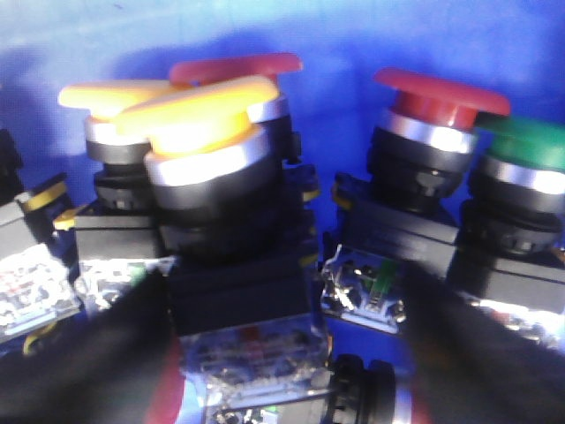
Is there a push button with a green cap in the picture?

Yes, there is a green-capped button at the right side.

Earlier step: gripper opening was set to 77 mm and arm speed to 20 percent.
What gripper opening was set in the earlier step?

77 mm

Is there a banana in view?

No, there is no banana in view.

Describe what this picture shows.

Several push-button switches with coloured caps and black bodies with clear parts lie on a blue surface, with dark blurry shapes at the lower edges.

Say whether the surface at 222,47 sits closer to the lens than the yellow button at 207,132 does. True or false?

False

